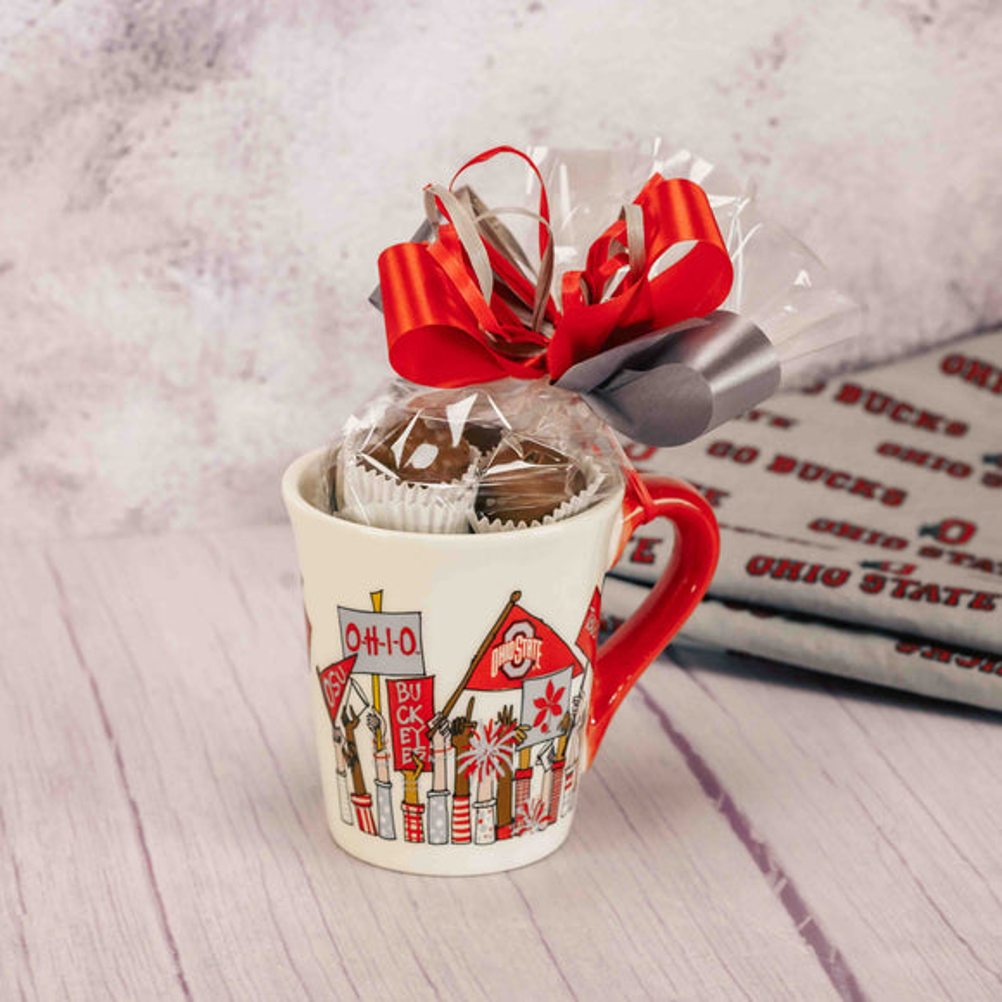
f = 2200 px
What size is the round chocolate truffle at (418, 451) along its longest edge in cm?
I'd put the round chocolate truffle at (418, 451) at 3.1 cm.

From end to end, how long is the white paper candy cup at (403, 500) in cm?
Estimated 3.7 cm.

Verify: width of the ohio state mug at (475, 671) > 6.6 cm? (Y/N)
Y

